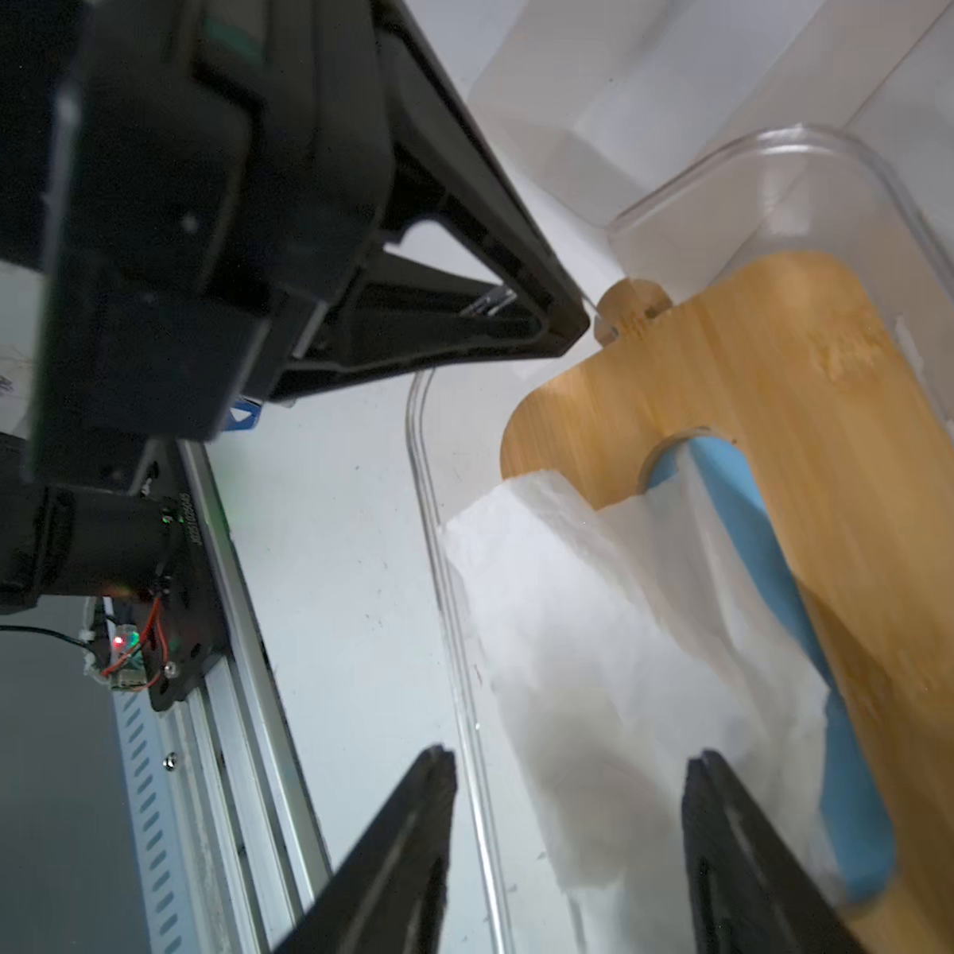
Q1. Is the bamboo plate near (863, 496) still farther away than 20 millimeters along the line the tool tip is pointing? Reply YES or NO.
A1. YES

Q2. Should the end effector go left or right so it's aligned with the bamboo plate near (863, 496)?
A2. Right

